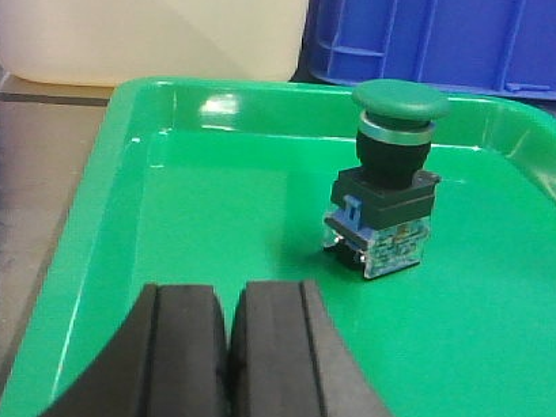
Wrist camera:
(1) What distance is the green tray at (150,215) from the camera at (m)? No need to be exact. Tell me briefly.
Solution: From the viewpoint of this photo, the green tray at (150,215) is 0.31 m away.
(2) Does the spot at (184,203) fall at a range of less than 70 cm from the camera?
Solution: yes
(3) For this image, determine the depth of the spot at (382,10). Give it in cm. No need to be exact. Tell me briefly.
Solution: The spot at (382,10) lies at roughly 49 cm from the camera.
